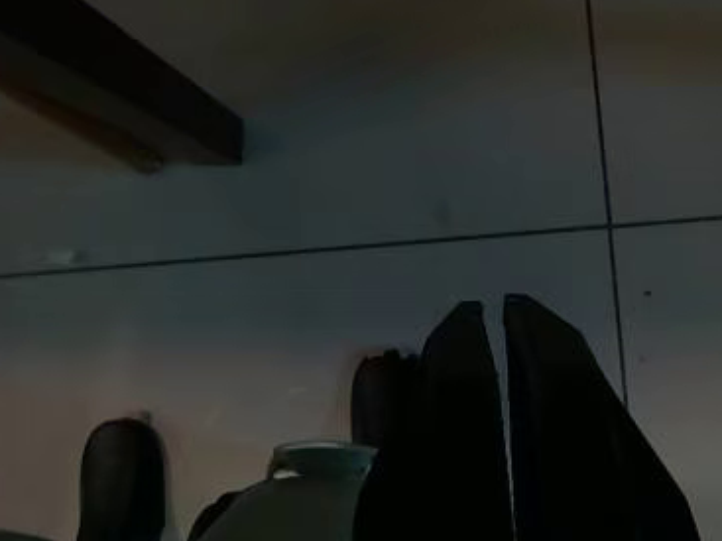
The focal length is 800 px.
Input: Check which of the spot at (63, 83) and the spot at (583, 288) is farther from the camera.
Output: The spot at (583, 288)
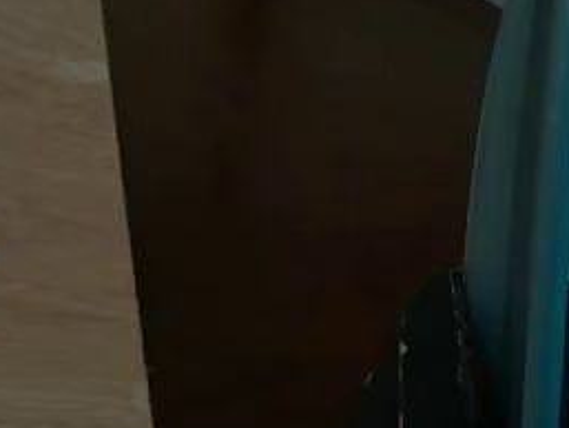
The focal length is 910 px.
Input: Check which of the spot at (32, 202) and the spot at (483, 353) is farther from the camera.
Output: The spot at (32, 202)
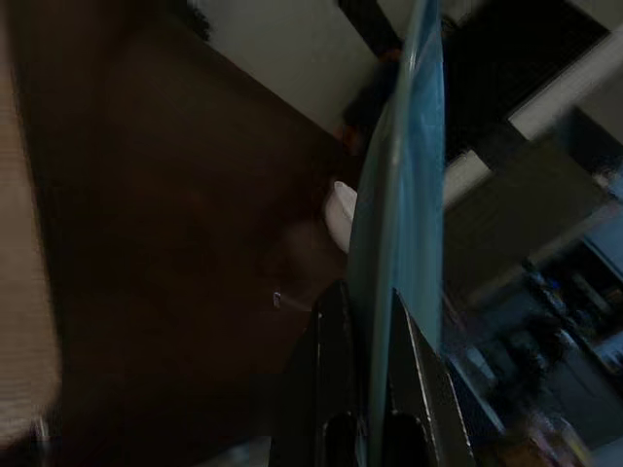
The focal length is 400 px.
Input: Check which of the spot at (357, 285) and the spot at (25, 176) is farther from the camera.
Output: The spot at (25, 176)
